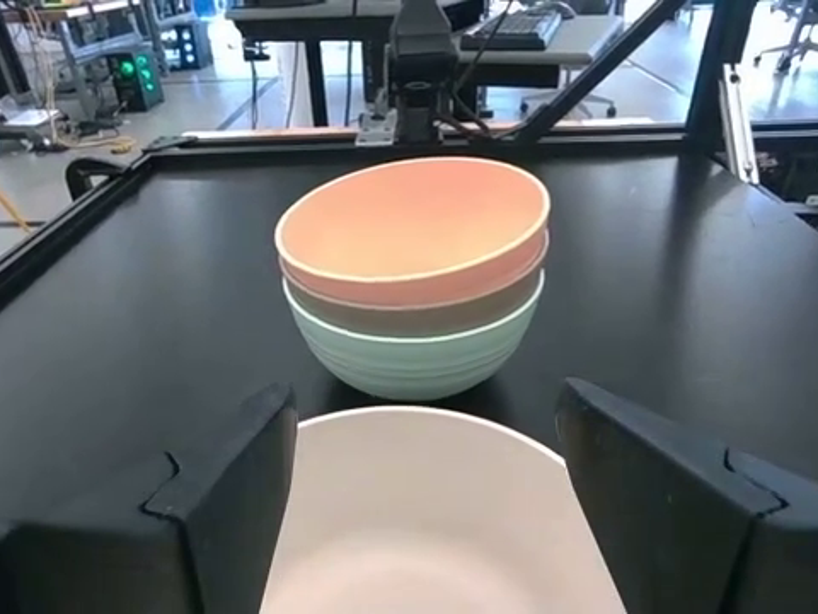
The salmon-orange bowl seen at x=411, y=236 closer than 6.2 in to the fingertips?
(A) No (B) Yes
A
